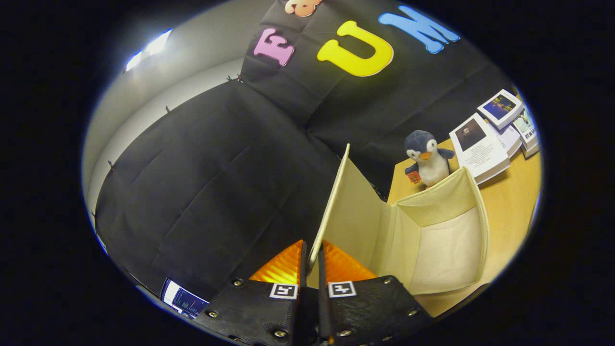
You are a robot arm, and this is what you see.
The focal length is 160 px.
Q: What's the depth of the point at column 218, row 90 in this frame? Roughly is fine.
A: Close to 0.89 metres.
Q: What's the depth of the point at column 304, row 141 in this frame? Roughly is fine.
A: Close to 1.01 metres.
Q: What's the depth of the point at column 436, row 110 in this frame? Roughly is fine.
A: Close to 0.49 metres.
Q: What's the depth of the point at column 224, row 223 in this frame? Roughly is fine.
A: Close to 0.67 metres.
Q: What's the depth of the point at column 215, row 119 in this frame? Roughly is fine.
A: Close to 0.82 metres.
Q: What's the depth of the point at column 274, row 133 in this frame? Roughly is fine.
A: Close to 0.96 metres.
